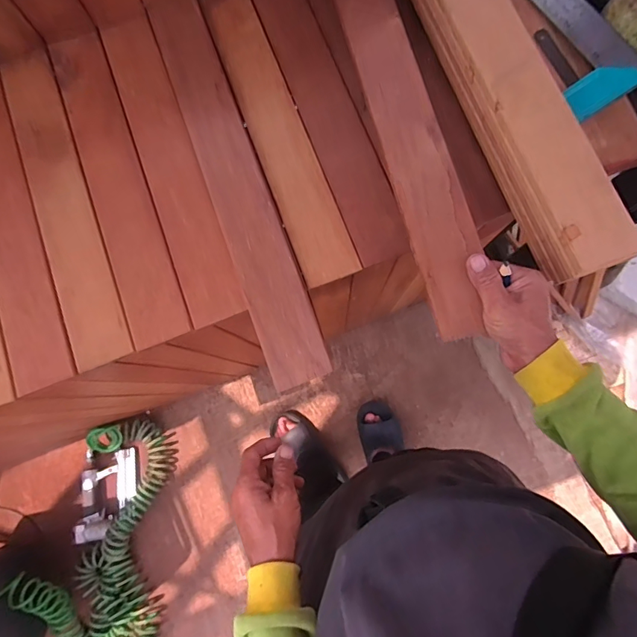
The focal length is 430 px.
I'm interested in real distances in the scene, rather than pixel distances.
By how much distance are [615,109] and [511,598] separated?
504mm

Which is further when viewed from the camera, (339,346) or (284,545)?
(339,346)

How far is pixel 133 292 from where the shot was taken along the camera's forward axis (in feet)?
1.618

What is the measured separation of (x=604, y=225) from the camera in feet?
1.289

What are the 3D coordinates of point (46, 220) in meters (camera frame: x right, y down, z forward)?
(-0.316, -0.116, 0.509)

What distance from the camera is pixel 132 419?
4.154 feet

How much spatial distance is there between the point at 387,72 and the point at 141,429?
3.812 ft

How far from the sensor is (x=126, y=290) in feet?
1.620

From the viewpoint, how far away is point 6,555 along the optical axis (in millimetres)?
1173

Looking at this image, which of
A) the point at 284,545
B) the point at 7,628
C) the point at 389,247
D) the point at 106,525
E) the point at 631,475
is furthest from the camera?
the point at 106,525

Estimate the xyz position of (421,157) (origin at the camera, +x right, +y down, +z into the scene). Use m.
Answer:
(0.105, -0.164, 0.427)

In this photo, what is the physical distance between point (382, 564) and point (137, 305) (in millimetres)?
357

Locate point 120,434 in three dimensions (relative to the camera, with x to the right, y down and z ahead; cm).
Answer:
(-55.2, 31.9, 124.2)

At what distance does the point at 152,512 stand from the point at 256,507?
3.265ft

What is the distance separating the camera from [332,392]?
1297mm

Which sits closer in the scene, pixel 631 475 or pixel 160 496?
pixel 631 475

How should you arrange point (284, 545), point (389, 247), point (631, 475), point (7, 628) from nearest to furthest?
1. point (631, 475)
2. point (284, 545)
3. point (389, 247)
4. point (7, 628)

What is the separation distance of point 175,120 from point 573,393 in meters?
0.518

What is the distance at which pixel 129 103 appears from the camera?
0.528m

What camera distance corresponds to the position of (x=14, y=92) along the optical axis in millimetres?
537

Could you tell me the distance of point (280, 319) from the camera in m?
0.466

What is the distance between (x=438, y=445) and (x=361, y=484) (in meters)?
0.807

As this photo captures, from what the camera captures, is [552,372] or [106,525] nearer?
[552,372]
